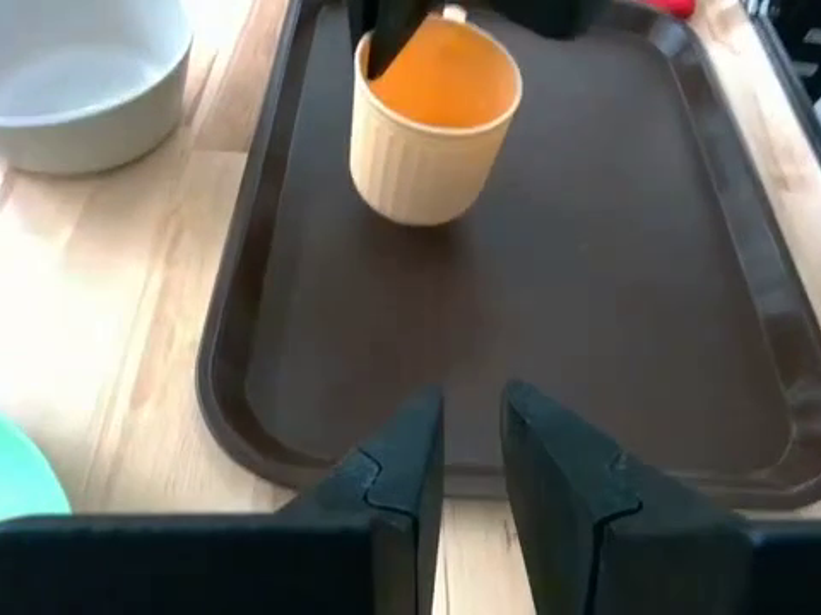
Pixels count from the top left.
Operator: I need the white bowl located at (50, 76) at the tray located at (608, 289). Do I move it left or right in the picture?
A. left
B. right
Robot: B. right
Operator: Is the tray located at (608, 289) down or up from the white bowl located at (50, 76) as it appears in the image?
A. up
B. down
Robot: B. down
Operator: Does moving the gripper forward 40 centimeters result in the fingertips passing the tray located at (608, 289)?
A. Yes
B. No
Robot: A. Yes
